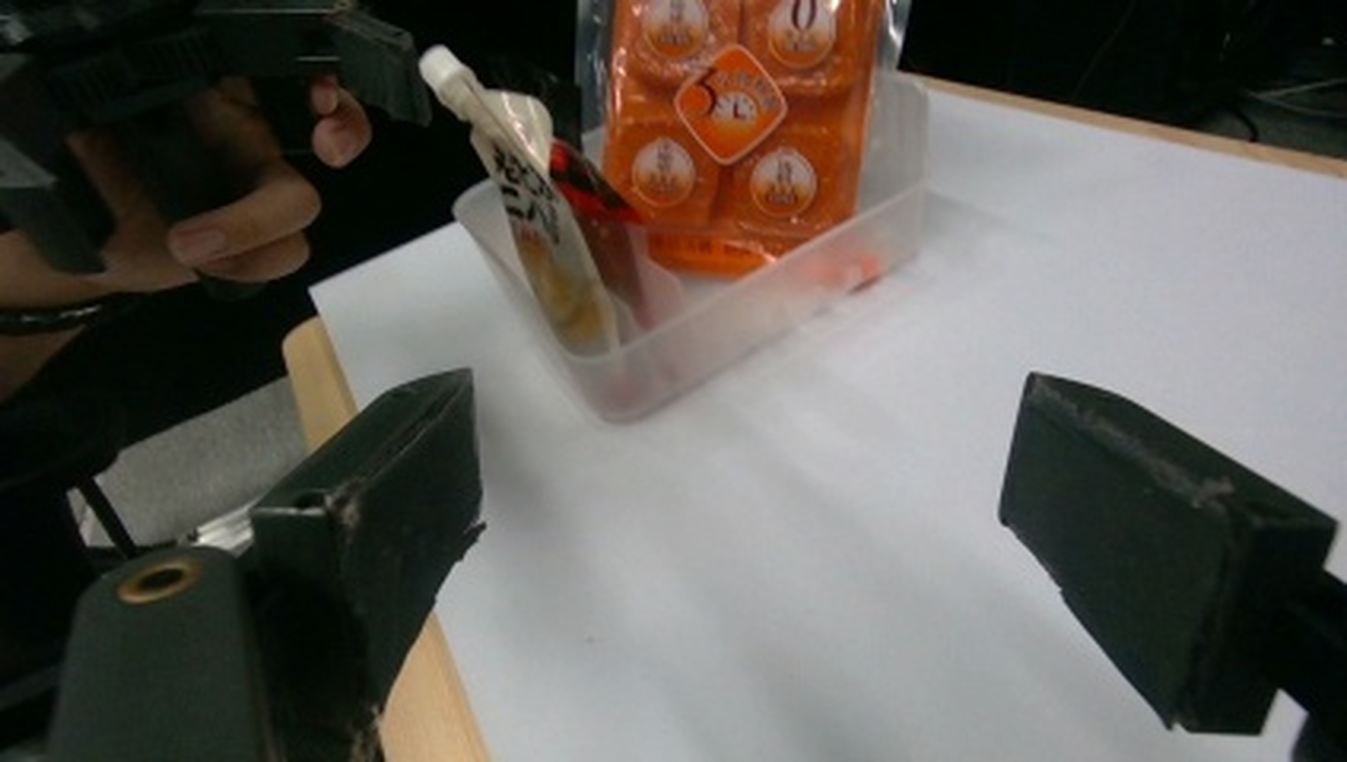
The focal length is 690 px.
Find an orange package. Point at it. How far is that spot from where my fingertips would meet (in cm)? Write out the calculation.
Where the fingertips would meet: pixel (726, 420), depth ≈ 11.2 cm
Orange package: pixel (741, 74), depth ≈ 37.6 cm
Forward = object depth − fingertip depth = 37.6 − 11.2 = 26.4 cm
Right of the fingertips ≈ 2.9 cm
Down from the fingertips ≈ -17.3 cm
Distance = √(forward² + right² + down²) = √(26.4² + 2.9² + (-17.3)²) = 31.7 cm
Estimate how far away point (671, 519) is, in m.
0.301
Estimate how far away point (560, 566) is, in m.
0.295
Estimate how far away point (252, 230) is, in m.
0.246
